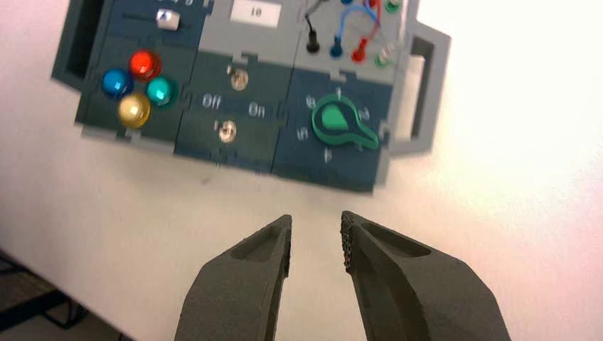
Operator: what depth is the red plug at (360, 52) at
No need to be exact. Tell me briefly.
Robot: About 0.29m from the camera.
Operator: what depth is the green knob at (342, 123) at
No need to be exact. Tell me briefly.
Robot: About 0.27m from the camera.
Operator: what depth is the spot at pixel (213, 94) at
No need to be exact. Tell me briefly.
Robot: About 0.30m from the camera.
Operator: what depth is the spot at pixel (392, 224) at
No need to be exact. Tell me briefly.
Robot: About 0.37m from the camera.
